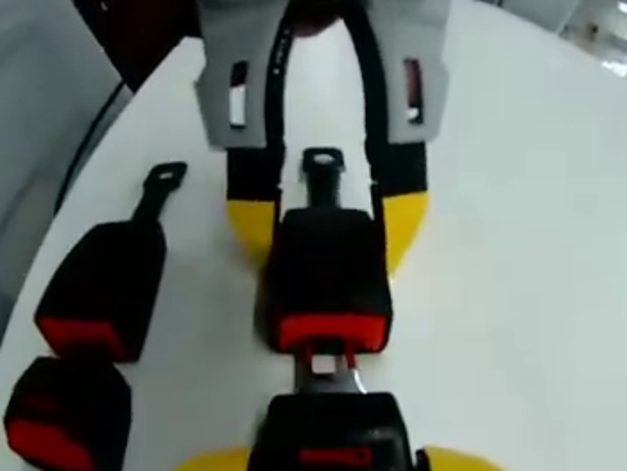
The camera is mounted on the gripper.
Prompt: Is the gap between the camera and the point at (x=260, y=419) smaller than 4 inches? Yes or no?
Response: no

Prompt: Where along the depth axis is the point at (x=221, y=387), counting from the camera in inches? Roughly is fine. Reply in plain English.
Response: Somewhere near 6 inches.

Prompt: How far off is the point at (x=527, y=362) from whoever took this picture in inches? Roughly is fine. Reply in plain English.
Response: 6 inches, roughly.

Prompt: Now find how far the point at (x=260, y=419) is from the point at (x=541, y=335). [inches] Roughly is fine. Reply in plain English.
Response: 6 inches or so.

Prompt: I'd like the distance from the camera to the point at (x=561, y=400). [inches] Roughly is fine. Reply in plain English.
Response: The point at (x=561, y=400) sits about 5 inches away.

Prompt: Which is nearer to the camera, would you say: the point at (x=541, y=335) or the point at (x=597, y=85)? Reply in plain English.
Response: The point at (x=541, y=335) is the nearer one.

Prompt: Please report the distance between the lens and the point at (x=165, y=468). [inches] Roughly is fine. Reply in plain English.
Response: Roughly 5 inches from the viewpoint.

